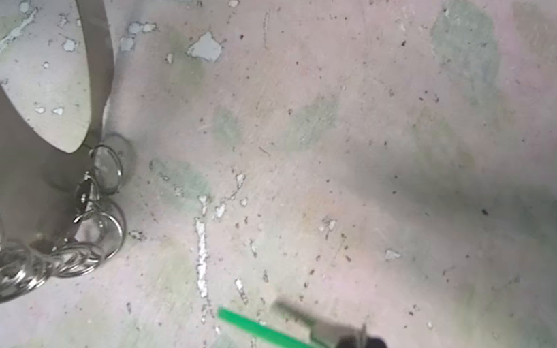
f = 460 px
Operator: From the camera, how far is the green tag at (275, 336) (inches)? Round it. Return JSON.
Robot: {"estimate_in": 9}
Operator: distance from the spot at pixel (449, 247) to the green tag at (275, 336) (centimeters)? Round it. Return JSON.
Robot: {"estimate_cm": 9}
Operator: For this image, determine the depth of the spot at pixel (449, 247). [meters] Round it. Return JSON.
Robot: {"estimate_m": 0.20}
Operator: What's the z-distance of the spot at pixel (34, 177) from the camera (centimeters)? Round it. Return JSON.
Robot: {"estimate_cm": 19}
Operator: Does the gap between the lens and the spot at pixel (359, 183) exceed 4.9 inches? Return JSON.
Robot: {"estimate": true}
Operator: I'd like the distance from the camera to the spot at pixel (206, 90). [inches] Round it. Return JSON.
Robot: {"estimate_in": 9}
